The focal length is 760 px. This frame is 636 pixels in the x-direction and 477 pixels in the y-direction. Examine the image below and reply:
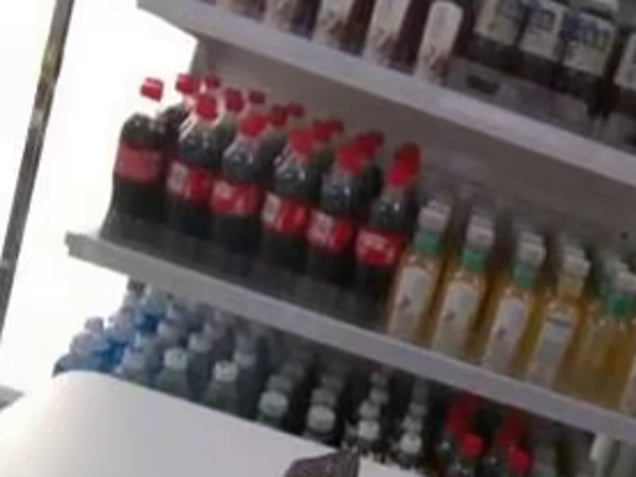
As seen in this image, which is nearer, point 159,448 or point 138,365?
point 159,448

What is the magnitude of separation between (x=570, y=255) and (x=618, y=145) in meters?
0.174

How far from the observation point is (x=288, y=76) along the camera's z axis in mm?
1397

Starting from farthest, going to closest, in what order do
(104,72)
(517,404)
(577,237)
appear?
1. (104,72)
2. (577,237)
3. (517,404)

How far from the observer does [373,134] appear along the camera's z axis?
1328mm

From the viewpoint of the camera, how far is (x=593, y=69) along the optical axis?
1.038 meters

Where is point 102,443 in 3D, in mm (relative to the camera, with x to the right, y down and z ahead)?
(-133, 130, 508)

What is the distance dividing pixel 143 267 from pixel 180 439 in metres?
0.618

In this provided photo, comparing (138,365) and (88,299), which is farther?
(88,299)

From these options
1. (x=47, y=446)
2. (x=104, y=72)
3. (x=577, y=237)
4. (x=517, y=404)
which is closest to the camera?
(x=47, y=446)

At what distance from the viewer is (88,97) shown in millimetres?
1725

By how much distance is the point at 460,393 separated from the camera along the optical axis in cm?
122.0

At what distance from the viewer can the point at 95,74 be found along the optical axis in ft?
5.632

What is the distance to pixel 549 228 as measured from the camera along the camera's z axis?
48.03 inches

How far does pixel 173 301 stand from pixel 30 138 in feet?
1.383

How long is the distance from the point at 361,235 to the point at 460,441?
1.119 feet

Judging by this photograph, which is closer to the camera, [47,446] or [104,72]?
[47,446]

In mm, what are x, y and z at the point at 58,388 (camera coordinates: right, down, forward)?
(-174, 104, 561)

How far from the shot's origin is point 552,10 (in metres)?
1.032

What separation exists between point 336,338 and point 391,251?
0.147 metres

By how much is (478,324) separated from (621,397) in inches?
9.38

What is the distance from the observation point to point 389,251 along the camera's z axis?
1.081 meters

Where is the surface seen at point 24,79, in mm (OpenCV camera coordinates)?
(-628, -347, 1849)
